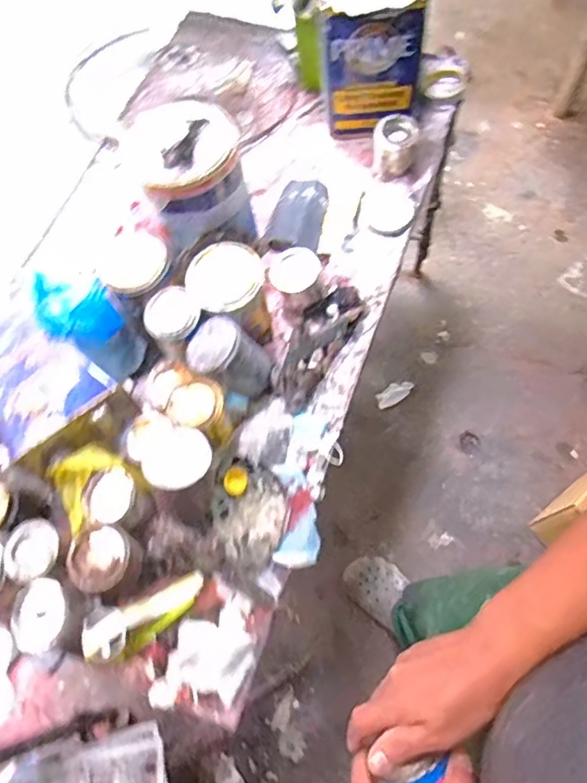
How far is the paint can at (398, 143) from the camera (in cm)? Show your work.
Edges: (394, 114), (394, 179)
True size ≈ 11.4 cm
Apparent size = 179 - 114 = 65 px
Focal length ≈ 550 px
Distance = focal length · true size / apparent size = 550 · 11.4 / 65 = 96.5 cm
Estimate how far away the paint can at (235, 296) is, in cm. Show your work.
Edges: (251, 247), (252, 337)
True size ≈ 13.3 cm
Apparent size = √((252 - 251)² + (337 - 247)²) = 90 px
Distance = focal length · true size / apparent size = 550 · 13.3 / 90 = 81.3 cm
